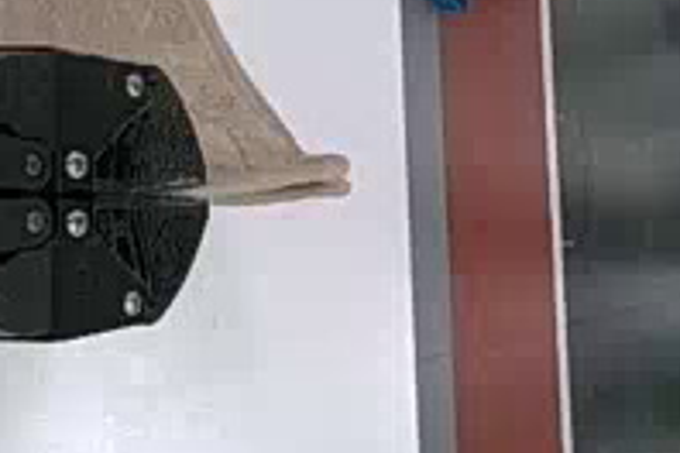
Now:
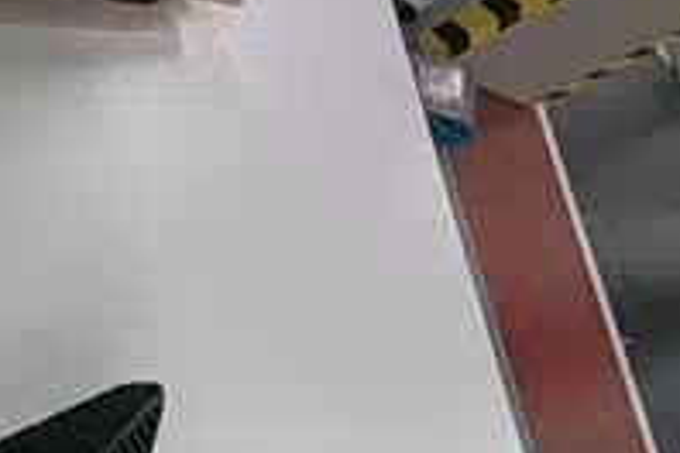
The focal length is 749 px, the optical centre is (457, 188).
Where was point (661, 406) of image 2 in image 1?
[582, 310]
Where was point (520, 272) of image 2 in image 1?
[481, 153]
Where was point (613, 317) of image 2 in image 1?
[559, 218]
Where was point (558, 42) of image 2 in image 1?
out of view
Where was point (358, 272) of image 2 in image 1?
[284, 91]
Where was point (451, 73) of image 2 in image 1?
out of view
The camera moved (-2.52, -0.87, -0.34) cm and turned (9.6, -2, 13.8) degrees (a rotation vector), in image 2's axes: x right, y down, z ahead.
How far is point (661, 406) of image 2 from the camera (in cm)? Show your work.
Match in image 1: (582, 310)
Lens distortion: small
With the camera's turn undone = (582, 310) rotated by (-9.6, 2, -13.8) degrees = (657, 405)
Shift in x = 657 − 661 = -4 px, too small to triangulate
Depth by eye ≈ 312.5 cm
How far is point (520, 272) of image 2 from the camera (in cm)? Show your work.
Match in image 1: (481, 153)
Lens distortion: small
With the camera's turn undone = (481, 153) rotated by (-9.6, 2, -13.8) degrees = (513, 270)
Shift in x = 513 − 520 = -7 px, too small to triangulate
Depth by eye ≈ 251.0 cm
